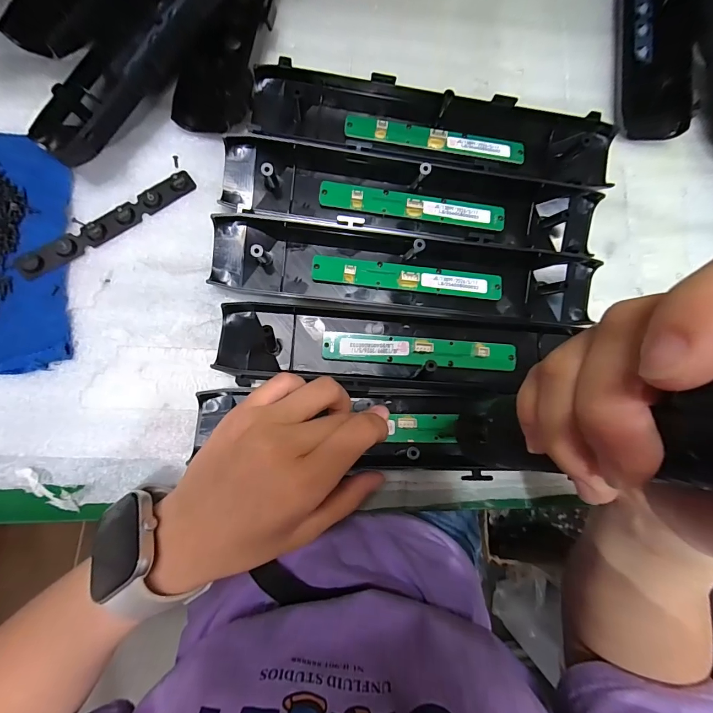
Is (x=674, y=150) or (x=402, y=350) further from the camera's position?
(x=674, y=150)

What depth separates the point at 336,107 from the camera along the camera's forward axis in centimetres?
27.3

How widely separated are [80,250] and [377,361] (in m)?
0.218

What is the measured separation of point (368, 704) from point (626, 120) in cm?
45.1

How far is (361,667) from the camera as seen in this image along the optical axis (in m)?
0.223

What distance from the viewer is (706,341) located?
0.075 m

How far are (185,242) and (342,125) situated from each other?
0.144 m

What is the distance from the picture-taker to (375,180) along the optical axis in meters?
0.275

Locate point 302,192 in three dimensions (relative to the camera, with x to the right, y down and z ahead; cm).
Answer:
(-4.0, -12.1, 26.8)

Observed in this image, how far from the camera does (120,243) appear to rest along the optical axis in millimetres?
256

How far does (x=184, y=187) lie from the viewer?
26.2 cm

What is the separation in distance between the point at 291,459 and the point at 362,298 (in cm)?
13.2

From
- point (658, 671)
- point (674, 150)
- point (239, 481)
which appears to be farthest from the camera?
point (674, 150)

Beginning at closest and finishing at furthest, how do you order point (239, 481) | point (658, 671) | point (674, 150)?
1. point (239, 481)
2. point (658, 671)
3. point (674, 150)

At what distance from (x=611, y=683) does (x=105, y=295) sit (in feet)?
1.362

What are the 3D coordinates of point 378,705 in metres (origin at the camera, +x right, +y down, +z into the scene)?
(0.012, 0.193, 0.202)

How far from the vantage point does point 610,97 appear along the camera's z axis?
303 millimetres

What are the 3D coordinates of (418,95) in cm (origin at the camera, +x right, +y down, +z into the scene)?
(4.6, -19.4, 27.1)

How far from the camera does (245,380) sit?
0.232 meters

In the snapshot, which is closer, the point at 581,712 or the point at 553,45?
the point at 581,712

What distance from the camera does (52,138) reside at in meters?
0.244

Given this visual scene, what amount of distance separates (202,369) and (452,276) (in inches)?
7.46

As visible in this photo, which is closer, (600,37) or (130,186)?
(130,186)
